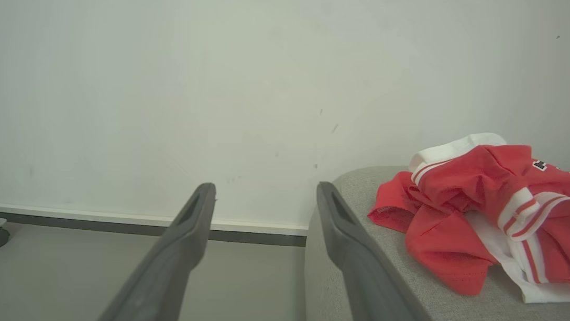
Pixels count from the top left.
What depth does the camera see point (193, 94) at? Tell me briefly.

In this image, the depth of point (193, 94) is roughly 0.541 m.

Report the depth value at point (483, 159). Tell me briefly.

Point (483, 159) lies at roughly 0.214 m from the camera.

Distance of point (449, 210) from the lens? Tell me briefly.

Relative to the camera, point (449, 210) sits at a depth of 0.234 m.

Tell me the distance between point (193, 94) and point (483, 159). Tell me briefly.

The straight-line distance between point (193, 94) and point (483, 159) is 0.505 m.

